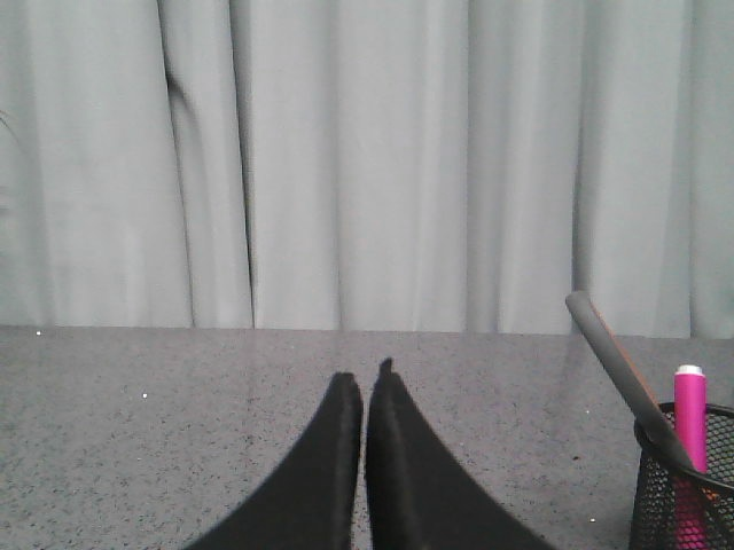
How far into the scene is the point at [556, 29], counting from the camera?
63.1 cm from the camera.
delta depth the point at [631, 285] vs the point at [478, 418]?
I'd say 21.0 cm.
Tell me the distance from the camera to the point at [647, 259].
Around 69.7 cm.
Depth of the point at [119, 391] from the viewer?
Depth: 52.2 cm.
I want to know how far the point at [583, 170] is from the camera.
The camera is 70.2 cm from the point at [583, 170].
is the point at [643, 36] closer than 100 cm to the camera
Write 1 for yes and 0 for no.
1
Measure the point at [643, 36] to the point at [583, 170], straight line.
Around 16.0 cm.
